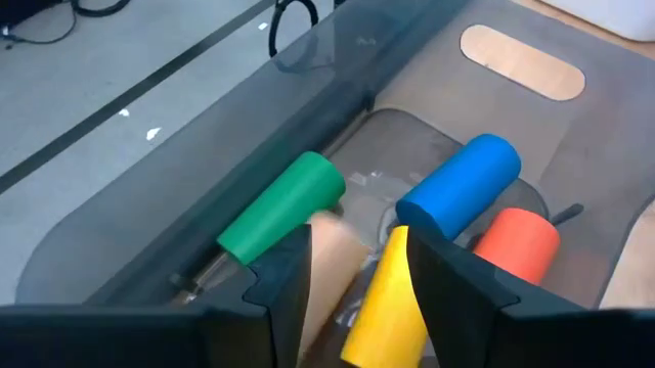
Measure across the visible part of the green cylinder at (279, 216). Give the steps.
Actual size ≈ 6.1 cm
Edge pixels: (236, 259), (333, 164)
Size in pixels = √((333 - 236)² + (259 - 164)²) = 136 px
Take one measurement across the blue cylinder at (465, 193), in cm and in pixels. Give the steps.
Actual size ≈ 3.0 cm
Edge pixels: (439, 166), (483, 212)
Size in pixels = √((483 - 439)² + (212 - 166)²) = 64 px
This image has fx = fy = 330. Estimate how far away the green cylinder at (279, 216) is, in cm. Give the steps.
Distance from the camera = focal length × actual size / size in pixels = 330 × 6.1 / 136 = 14.8 cm
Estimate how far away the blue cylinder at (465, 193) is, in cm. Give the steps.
Distance from the camera = focal length × actual size / size in pixels = 330 × 3.0 / 64 = 15.5 cm
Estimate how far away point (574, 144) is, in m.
0.204
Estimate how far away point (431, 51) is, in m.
0.244
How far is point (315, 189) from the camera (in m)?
0.155
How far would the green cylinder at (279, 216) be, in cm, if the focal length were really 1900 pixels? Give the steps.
Distance from the camera = focal length × actual size / size in pixels = 1900 × 6.1 / 136 = 85.2 cm
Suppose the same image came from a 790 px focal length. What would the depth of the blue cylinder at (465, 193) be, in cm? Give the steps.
Distance from the camera = focal length × actual size / size in pixels = 790 × 3.0 / 64 = 37.0 cm
